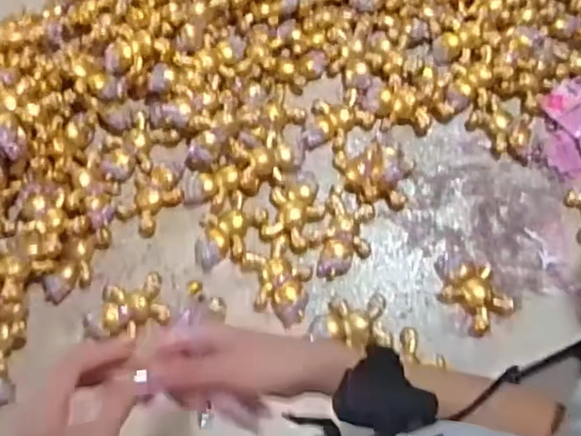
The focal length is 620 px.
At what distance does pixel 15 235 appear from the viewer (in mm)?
871

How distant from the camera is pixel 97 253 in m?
0.903

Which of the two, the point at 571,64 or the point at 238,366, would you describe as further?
the point at 571,64

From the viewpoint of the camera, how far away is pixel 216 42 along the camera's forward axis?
934 mm

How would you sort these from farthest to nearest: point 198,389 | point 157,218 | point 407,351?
point 157,218 → point 407,351 → point 198,389

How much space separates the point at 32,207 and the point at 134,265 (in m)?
0.160

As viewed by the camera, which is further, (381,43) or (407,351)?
(381,43)

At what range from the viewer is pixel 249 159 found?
90.5 cm

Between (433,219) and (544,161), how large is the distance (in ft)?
0.623

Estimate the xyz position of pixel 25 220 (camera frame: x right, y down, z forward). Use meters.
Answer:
(-0.365, 0.000, 0.874)

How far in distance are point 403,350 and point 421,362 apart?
0.028 metres

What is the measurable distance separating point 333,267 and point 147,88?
389mm

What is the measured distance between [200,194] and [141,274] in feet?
0.455

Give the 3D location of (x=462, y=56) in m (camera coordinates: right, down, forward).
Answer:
(0.272, -0.256, 0.952)

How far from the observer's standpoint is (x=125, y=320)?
861 mm

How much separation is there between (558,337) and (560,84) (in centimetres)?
37.8

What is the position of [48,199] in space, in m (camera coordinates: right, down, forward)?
(-0.335, -0.029, 0.873)

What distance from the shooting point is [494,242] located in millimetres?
900

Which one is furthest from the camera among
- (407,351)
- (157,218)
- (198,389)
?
(157,218)

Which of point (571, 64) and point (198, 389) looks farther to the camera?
point (571, 64)

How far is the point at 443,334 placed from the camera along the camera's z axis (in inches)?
33.82

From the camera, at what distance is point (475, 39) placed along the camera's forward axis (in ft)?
3.081

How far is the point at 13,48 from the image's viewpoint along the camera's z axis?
3.016 ft
